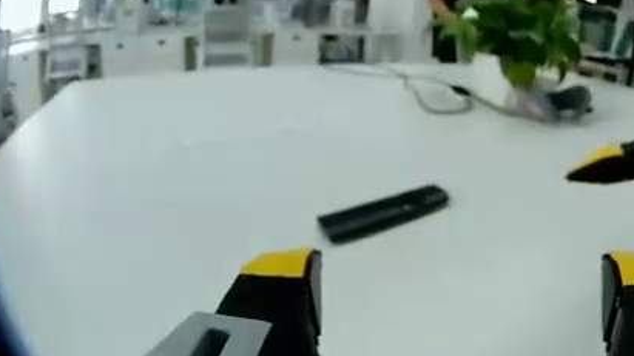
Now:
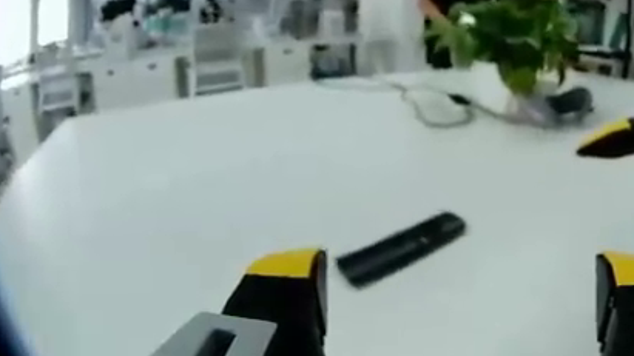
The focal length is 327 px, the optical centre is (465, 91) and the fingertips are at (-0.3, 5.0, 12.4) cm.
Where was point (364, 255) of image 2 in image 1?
[347, 215]
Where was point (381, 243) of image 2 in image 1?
[365, 206]
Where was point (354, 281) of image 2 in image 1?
[335, 238]
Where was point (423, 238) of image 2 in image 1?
[407, 205]
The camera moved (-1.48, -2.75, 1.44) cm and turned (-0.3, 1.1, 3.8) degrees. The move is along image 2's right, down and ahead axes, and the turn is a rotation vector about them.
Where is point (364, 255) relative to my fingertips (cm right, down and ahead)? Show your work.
Same point in image 1: (347, 215)
Lens distortion: too large to triangulate
Estimated depth ~ 27.4 cm
Right of the camera ~ -9.6 cm
Down from the camera ~ 15.6 cm
From the fingertips = (right, down, depth) - fingertips = (-9.6, 15.6, 27.4) - (-0.3, 5.0, 12.4) = (-9.3, 10.6, 15.0) cm
Between the fingers? no
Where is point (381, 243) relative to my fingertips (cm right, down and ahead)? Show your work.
Same point in image 1: (365, 206)
Lens distortion: too large to triangulate
Estimated depth ~ 29.6 cm
Right of the camera ~ -8.4 cm
Down from the camera ~ 15.2 cm
From the fingertips = (right, down, depth) - fingertips = (-8.4, 15.2, 29.6) - (-0.3, 5.0, 12.4) = (-8.1, 10.2, 17.2) cm
Between the fingers? no
